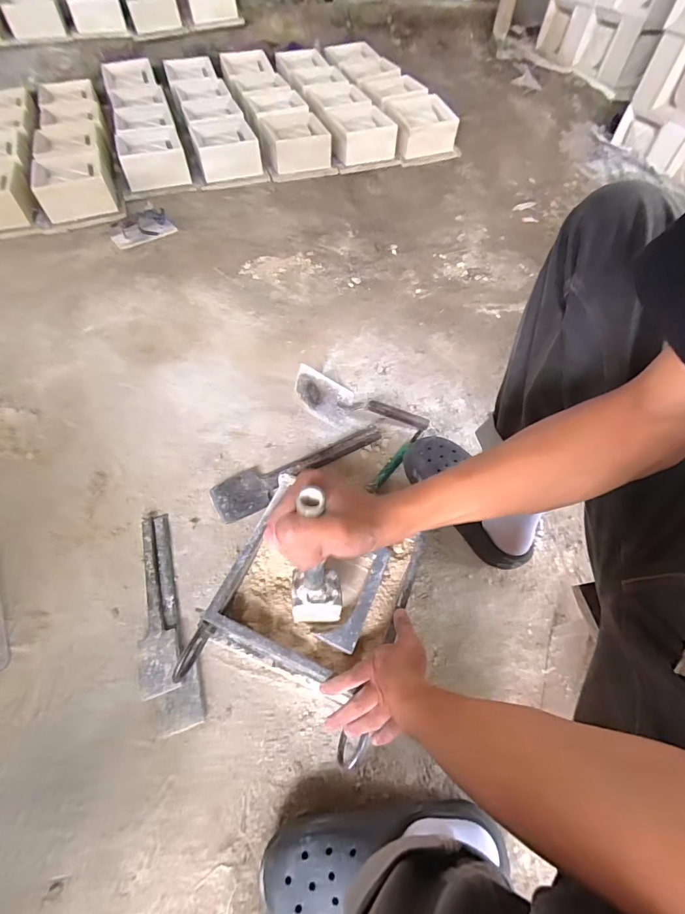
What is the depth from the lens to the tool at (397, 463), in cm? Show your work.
Edge pixels: (421, 429), (371, 491)
Real size across the view ~ 15.6 cm
Size in the image = sqrt((421 - 371)**2 + (491 - 429)**2) = 80 px
Focal length ~ 400 px
Distance = focal length * real size / size in the image = 400 * 15.6 / 80 = 78.0 cm
